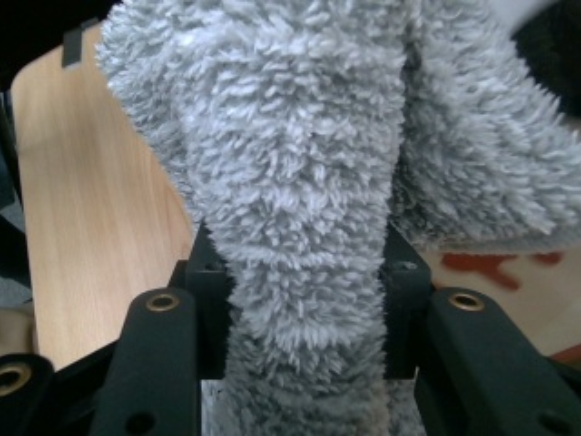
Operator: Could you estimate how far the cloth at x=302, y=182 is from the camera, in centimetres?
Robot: around 7.0 centimetres
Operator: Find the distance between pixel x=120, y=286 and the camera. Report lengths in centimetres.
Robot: around 26.9 centimetres
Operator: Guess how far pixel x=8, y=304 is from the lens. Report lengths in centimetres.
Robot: around 101.9 centimetres
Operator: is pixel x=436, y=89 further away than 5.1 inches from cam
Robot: no
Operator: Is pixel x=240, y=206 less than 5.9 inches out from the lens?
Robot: yes
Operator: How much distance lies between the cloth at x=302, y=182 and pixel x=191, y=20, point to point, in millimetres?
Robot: around 34 millimetres
